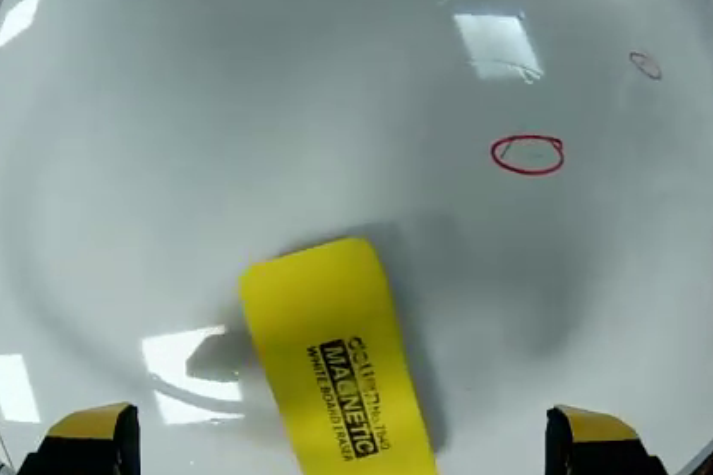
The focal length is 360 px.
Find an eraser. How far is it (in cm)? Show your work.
Pixel: (338, 378)
Endpoints: (277, 401), (408, 366)
Size in pixels = √((408 - 277)² + (401 - 366)²) = 136 px
Actual size ≈ 4.6 cm
Depth = focal length × actual size / size in pixels = 360 × 4.6 / 136 = 12.2 cm
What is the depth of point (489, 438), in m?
0.145
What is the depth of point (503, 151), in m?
0.152
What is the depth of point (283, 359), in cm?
11.6
